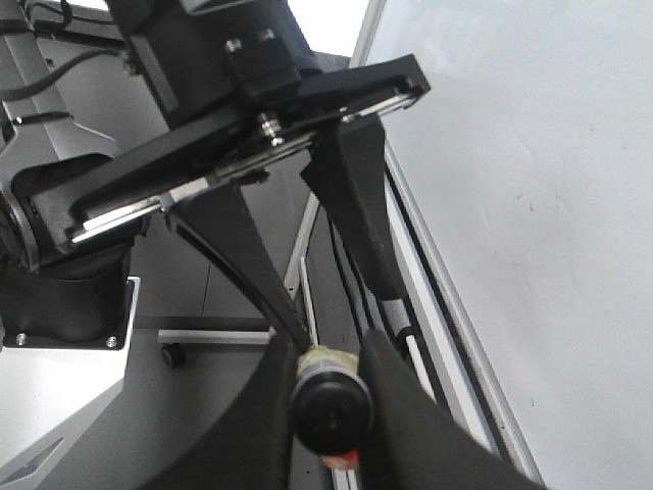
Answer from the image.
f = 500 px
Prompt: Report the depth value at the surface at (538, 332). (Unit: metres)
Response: 0.362m

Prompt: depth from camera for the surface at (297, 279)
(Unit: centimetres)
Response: 113.7cm

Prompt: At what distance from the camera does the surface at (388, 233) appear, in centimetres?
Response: 19.3cm

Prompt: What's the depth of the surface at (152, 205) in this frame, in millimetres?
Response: 168mm

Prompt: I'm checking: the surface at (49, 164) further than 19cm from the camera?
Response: Yes

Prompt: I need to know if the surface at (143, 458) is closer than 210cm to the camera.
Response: Yes

